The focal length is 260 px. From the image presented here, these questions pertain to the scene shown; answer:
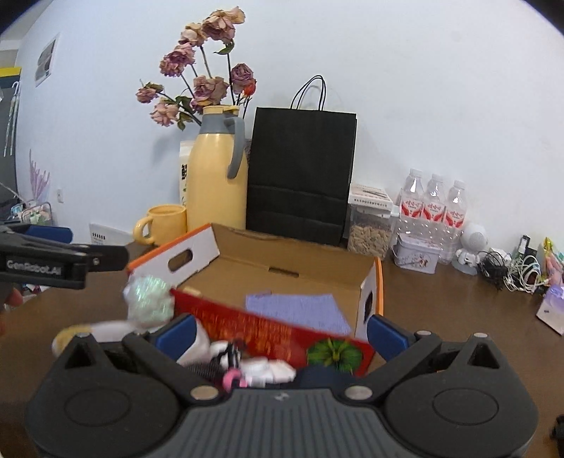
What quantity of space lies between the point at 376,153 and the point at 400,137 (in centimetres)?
7.9

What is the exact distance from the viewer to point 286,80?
0.613 metres

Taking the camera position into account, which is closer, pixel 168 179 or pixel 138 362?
pixel 138 362

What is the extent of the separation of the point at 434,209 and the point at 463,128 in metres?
0.248

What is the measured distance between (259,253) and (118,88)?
0.995m

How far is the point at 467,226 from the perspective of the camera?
55.9 cm

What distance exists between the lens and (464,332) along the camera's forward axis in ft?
1.150

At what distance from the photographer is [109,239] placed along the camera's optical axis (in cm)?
106.5

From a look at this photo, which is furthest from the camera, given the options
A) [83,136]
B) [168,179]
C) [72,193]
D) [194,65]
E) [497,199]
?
[72,193]

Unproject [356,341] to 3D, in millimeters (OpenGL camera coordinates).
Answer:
(70, -83, -234)

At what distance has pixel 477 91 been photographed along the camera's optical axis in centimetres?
44.9

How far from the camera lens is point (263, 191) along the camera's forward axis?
2.098ft

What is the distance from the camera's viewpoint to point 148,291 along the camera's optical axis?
245 mm

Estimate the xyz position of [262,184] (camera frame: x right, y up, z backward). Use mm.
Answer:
(-49, 173, -637)

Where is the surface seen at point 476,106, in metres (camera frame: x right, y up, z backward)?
(0.515, 0.394, -0.467)

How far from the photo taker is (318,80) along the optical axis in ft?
1.928

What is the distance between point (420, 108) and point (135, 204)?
105.4cm

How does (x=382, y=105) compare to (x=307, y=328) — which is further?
(x=382, y=105)

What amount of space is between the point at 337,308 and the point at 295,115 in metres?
0.444

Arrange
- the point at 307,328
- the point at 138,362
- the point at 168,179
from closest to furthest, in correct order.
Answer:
the point at 138,362 < the point at 307,328 < the point at 168,179

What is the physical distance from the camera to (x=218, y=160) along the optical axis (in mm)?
496

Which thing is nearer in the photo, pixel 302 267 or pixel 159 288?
pixel 159 288

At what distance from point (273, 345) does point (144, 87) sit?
0.738 metres
